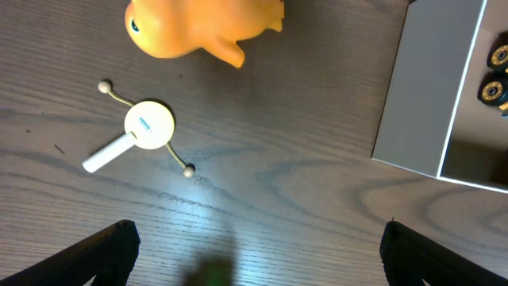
[INFO] Own-frame vertical gripper shift toward the yellow toy at [175, 27]: up
[INFO] approach-axis distance from fingertips to the yellow toy at [175, 27]: 16.3cm
[INFO] the yellow toy at [175, 27] lateral position vs fingertips: left by 6.6cm
